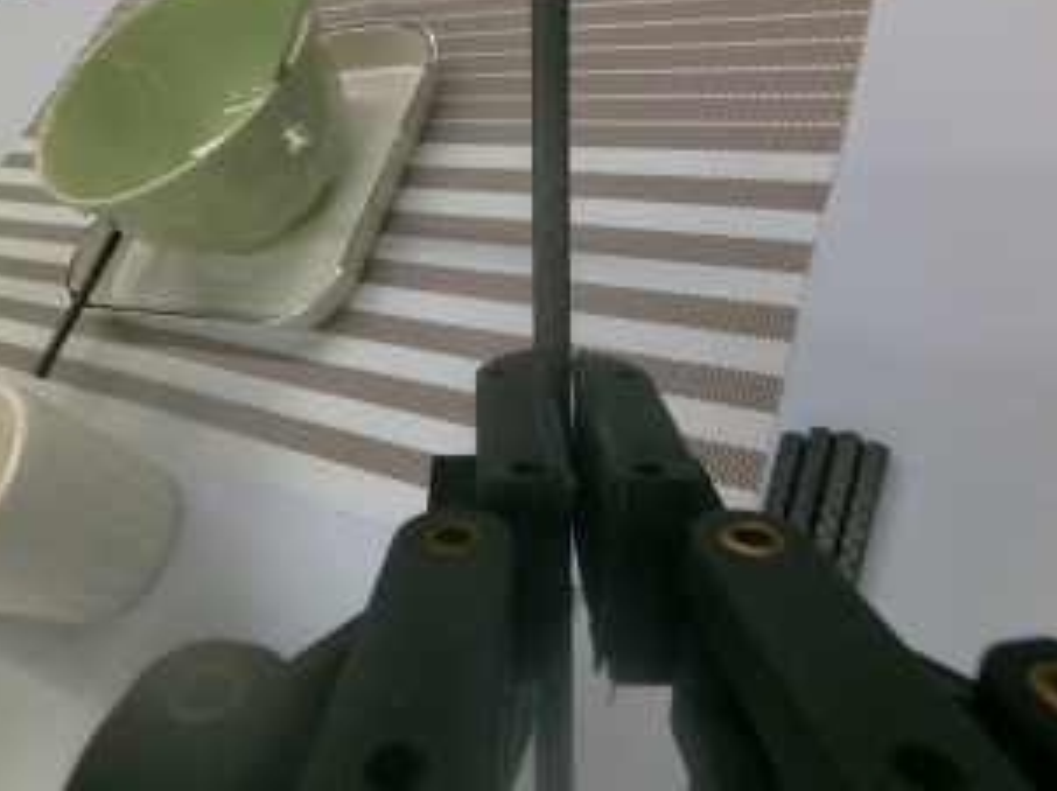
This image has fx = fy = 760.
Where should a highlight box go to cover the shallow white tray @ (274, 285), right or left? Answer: Left
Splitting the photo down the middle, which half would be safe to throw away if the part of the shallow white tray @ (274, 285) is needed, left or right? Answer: Right
